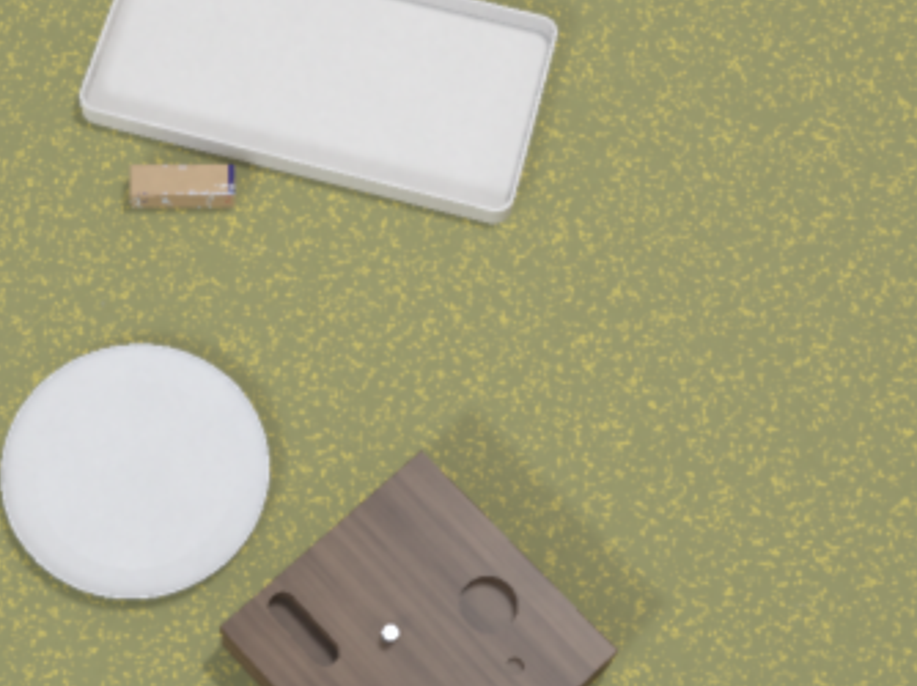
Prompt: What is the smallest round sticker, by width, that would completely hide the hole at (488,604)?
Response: 3cm

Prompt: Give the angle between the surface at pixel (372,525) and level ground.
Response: 0°

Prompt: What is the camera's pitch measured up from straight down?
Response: 23°

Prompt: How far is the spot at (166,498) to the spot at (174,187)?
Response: 17cm

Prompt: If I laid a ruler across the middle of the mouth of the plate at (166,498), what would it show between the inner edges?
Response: 13cm

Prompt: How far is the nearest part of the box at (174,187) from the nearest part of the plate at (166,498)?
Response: 8cm

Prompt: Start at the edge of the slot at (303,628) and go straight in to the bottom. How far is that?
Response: 1cm

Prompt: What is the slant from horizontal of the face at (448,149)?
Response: 0°

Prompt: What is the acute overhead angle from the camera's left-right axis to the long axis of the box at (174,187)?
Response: 2°

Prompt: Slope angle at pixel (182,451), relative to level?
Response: 0°

